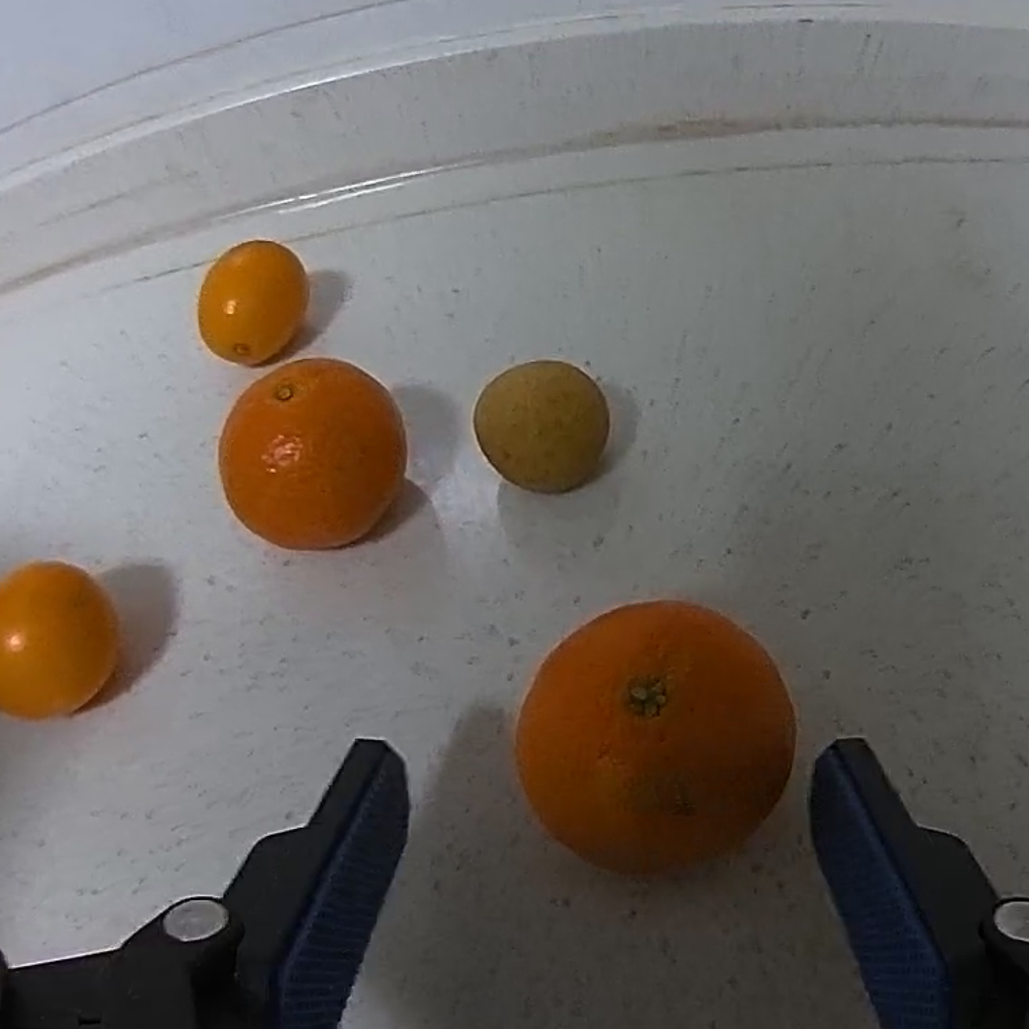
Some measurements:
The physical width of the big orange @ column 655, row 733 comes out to 4.1 centimetres.
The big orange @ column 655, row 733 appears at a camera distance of 11.0 centimetres.
